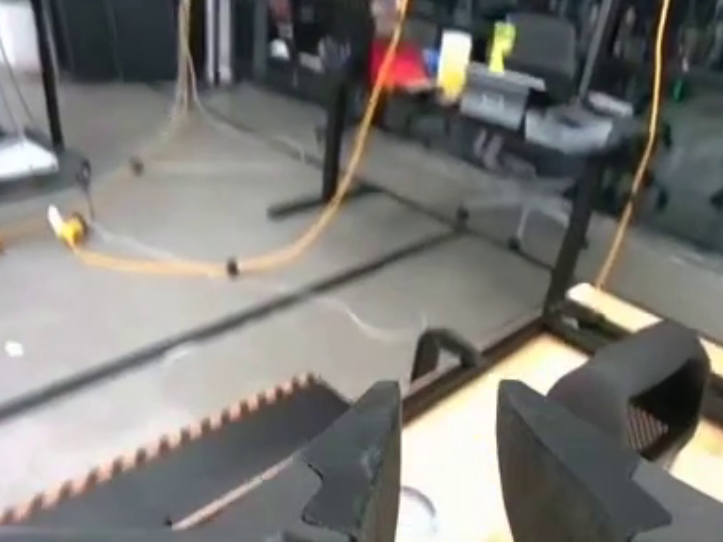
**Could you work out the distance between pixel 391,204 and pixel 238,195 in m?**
0.83

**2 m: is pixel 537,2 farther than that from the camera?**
yes

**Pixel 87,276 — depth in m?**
2.40

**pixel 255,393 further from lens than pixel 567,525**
yes

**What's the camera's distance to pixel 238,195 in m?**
3.30

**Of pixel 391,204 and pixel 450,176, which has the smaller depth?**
pixel 391,204

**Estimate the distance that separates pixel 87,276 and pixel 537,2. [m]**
2.81

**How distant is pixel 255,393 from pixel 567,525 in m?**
1.90

